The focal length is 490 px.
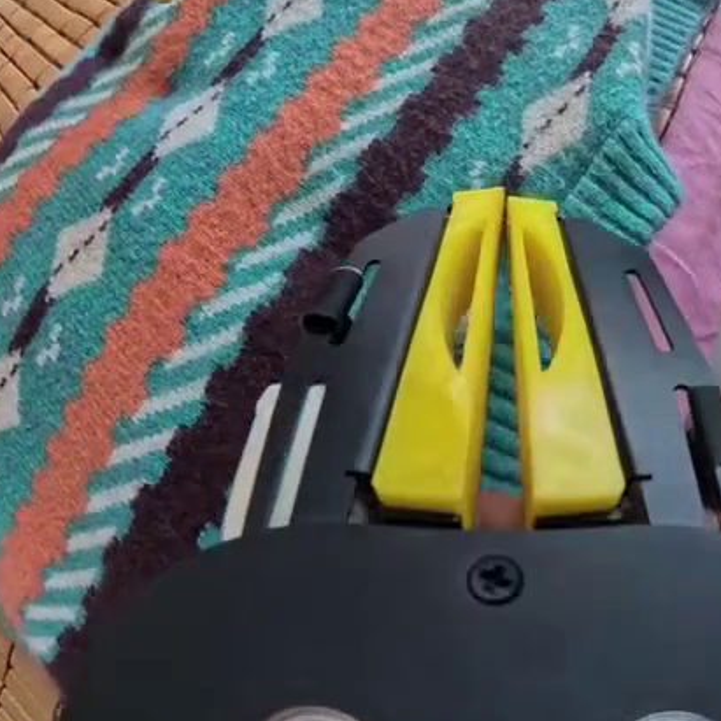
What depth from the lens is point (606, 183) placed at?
0.160 meters

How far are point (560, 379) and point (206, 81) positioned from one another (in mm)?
221

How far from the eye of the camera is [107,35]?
23.7 cm

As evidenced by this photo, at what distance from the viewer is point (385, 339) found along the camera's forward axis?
87 mm

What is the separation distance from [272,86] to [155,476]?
0.560 feet

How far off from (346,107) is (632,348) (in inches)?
6.67

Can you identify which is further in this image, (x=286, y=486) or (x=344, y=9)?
(x=344, y=9)

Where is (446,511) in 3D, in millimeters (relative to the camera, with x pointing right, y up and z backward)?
(11, -22, -71)

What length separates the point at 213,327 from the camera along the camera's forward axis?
0.198 m

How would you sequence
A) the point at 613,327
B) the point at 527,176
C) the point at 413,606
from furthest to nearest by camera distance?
the point at 527,176 > the point at 613,327 > the point at 413,606

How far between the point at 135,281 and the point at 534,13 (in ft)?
0.712

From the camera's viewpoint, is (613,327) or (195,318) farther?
(195,318)

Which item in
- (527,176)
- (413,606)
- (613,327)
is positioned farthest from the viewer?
(527,176)

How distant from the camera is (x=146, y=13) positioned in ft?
0.742

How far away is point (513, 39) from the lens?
179 millimetres

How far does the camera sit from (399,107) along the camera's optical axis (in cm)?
18.9

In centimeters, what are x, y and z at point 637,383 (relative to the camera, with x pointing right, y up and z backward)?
(4.3, -0.6, -7.1)

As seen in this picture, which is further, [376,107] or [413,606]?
[376,107]

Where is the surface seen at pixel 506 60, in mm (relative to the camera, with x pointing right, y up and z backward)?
(59, 129, -179)

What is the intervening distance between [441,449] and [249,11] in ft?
0.780

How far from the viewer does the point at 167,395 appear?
0.196 m

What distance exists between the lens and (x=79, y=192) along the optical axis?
0.215m

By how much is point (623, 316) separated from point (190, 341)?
6.48 inches
